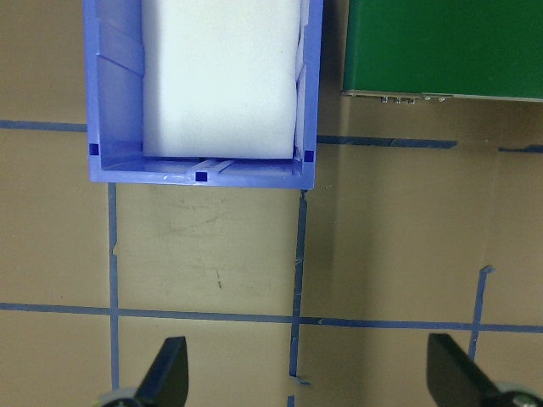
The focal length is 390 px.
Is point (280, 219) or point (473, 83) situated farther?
point (280, 219)

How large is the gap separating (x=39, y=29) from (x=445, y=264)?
0.57 m

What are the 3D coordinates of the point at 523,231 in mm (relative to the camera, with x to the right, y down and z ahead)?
(314, 36, 494)

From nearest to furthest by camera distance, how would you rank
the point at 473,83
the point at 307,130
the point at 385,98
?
1. the point at 307,130
2. the point at 473,83
3. the point at 385,98

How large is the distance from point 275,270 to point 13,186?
34.8cm

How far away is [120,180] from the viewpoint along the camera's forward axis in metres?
0.35

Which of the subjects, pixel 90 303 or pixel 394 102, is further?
pixel 90 303

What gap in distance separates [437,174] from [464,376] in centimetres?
40.6

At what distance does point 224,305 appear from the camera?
518 mm

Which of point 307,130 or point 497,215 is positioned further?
point 497,215

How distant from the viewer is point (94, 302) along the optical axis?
52.0 centimetres

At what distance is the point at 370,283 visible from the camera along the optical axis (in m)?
0.51

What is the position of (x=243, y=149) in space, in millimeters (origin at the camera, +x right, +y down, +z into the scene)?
(-35, -62, 447)

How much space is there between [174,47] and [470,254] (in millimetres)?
436

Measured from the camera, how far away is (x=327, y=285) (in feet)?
1.68

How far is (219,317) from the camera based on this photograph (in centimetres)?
52.1

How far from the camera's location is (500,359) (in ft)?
1.72

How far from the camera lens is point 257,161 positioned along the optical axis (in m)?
0.45

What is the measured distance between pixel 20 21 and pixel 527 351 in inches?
29.96

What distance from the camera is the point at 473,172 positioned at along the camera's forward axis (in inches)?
18.97

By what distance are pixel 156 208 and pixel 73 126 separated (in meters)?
0.14

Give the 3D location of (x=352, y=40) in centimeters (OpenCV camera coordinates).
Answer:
(7.7, -16.3, 39.2)

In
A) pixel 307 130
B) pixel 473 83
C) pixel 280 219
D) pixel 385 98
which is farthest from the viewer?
pixel 280 219
